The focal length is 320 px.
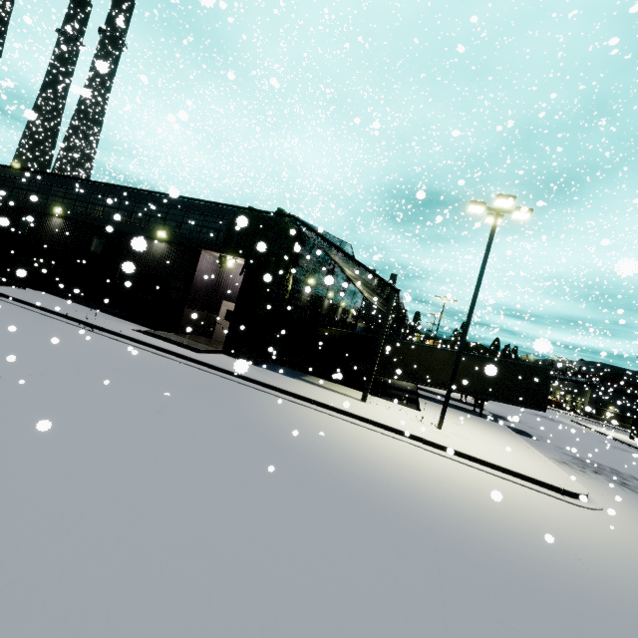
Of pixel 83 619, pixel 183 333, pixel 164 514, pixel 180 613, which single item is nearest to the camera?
pixel 83 619

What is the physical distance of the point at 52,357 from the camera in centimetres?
952

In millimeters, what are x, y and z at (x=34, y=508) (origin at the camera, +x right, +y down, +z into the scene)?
(-3422, 2284, 3836)

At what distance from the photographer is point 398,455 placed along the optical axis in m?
9.54

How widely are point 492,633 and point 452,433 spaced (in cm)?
1019

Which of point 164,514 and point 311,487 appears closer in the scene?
point 164,514

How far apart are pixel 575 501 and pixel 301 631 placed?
34.5ft

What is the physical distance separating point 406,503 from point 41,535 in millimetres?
5965

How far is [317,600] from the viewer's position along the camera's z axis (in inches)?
144

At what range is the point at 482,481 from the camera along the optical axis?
932 centimetres

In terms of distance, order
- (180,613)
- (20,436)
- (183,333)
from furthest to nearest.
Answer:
(183,333), (20,436), (180,613)

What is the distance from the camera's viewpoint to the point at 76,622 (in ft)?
9.07

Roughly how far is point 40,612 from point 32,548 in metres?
0.80

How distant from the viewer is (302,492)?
590 cm

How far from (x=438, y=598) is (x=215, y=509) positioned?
328 cm

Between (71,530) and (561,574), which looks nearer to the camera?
(71,530)

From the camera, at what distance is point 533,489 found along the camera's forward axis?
32.4 feet

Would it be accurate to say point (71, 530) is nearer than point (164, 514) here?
Yes

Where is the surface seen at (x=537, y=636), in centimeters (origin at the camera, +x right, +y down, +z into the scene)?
(280, 406, 408)

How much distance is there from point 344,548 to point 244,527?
4.92 feet

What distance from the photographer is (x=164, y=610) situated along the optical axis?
308 centimetres

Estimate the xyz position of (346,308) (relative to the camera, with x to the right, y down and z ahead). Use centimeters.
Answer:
(279, -107, 3250)

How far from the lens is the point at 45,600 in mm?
2869
